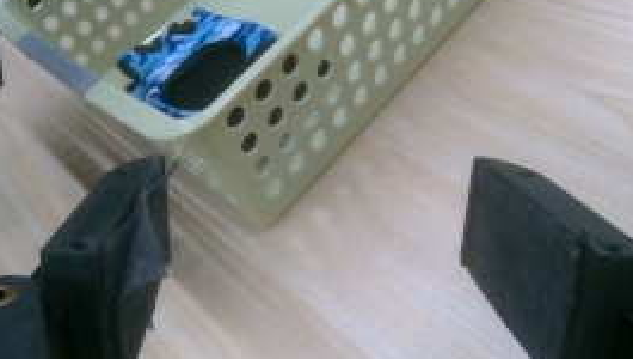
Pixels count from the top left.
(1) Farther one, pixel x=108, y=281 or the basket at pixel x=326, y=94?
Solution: The basket at pixel x=326, y=94
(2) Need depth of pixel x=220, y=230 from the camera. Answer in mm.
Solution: 249 millimetres
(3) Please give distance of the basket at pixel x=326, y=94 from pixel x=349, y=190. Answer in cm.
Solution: 4.7 centimetres
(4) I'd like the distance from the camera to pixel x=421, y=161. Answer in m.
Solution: 0.241 metres
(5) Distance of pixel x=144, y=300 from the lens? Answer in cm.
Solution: 7.9 centimetres
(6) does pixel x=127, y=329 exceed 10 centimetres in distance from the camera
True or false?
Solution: False
